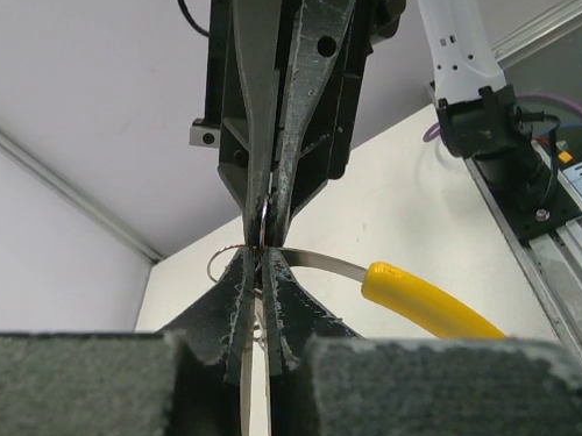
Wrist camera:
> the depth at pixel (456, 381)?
3.4 centimetres
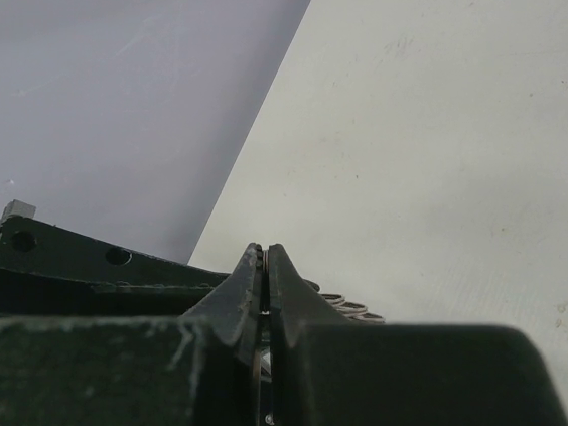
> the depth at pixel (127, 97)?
65.3 centimetres
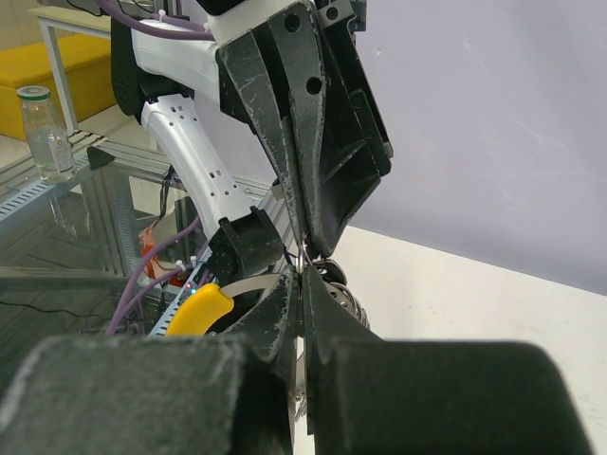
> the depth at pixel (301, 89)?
17.5 centimetres
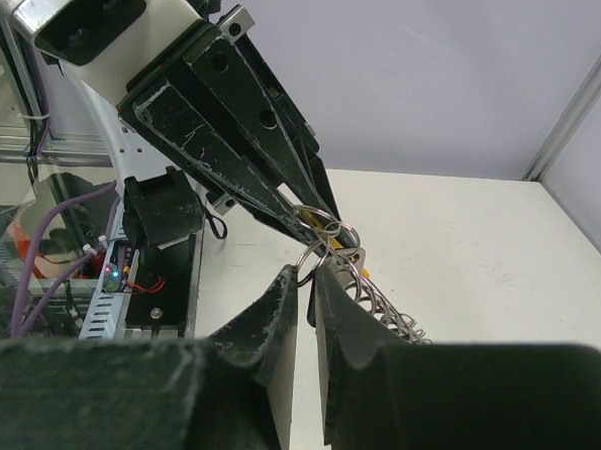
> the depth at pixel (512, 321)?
55.1 centimetres
